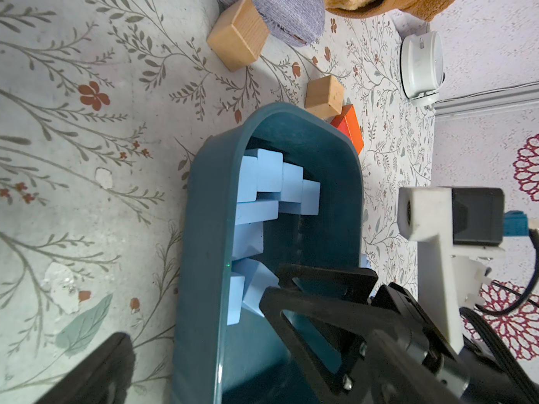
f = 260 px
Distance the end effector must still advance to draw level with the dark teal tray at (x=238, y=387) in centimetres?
About 6.2 centimetres.

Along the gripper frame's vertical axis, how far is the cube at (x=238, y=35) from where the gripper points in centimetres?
10.1 centimetres up.

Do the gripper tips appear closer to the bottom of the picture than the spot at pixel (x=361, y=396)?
No.

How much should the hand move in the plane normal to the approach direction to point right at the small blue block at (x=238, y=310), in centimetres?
1.1 centimetres left and 5.6 centimetres down.

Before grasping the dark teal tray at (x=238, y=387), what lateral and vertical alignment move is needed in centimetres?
1.3 centimetres left and 13.8 centimetres down.

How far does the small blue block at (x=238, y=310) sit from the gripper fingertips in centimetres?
About 8.5 centimetres.

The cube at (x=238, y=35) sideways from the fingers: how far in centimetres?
1.1 centimetres left.

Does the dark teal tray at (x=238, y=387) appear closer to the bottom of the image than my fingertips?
Yes.

